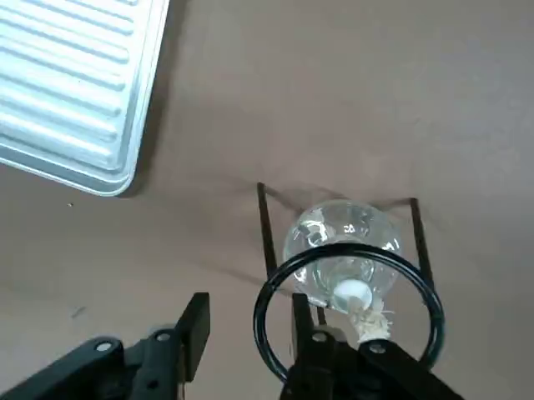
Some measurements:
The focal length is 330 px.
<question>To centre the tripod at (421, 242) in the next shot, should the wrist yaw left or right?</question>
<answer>right</answer>
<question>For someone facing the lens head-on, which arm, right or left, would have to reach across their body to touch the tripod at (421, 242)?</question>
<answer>right</answer>
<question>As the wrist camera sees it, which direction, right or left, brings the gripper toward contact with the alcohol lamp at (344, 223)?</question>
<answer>right</answer>
